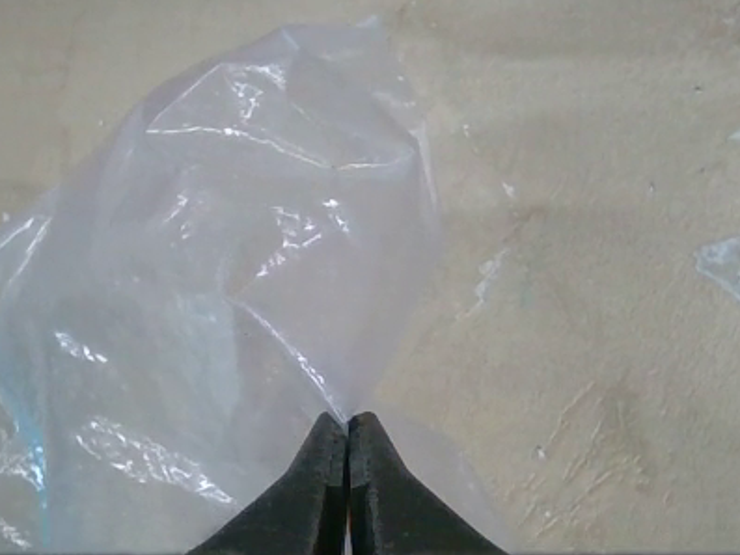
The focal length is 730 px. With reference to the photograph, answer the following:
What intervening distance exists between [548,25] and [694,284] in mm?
99

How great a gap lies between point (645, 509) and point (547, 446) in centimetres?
3.6

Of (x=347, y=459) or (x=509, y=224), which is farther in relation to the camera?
(x=509, y=224)

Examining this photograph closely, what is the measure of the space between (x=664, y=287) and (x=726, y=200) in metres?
0.031

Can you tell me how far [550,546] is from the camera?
0.774 ft

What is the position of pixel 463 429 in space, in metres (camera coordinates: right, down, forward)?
(0.033, 0.053, 0.254)

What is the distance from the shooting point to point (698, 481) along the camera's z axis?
0.716 ft

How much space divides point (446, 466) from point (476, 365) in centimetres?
3.7

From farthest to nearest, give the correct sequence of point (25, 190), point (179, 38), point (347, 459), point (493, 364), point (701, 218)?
point (25, 190), point (179, 38), point (493, 364), point (701, 218), point (347, 459)

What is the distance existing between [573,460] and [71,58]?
296 millimetres

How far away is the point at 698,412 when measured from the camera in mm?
221

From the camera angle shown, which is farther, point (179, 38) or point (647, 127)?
point (179, 38)

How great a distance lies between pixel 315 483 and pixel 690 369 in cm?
16.1

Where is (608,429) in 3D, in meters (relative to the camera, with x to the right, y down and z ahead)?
(0.076, 0.049, 0.232)

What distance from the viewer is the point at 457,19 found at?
10.62 inches

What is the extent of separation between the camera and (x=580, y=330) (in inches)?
9.41

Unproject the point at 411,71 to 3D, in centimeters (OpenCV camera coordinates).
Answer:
(1.5, -7.5, 27.6)

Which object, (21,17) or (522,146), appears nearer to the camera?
(522,146)

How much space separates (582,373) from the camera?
23.7 cm

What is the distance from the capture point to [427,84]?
10.74 inches

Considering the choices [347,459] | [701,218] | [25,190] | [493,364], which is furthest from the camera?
[25,190]

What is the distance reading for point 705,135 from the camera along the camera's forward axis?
0.228 meters

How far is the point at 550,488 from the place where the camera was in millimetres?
238
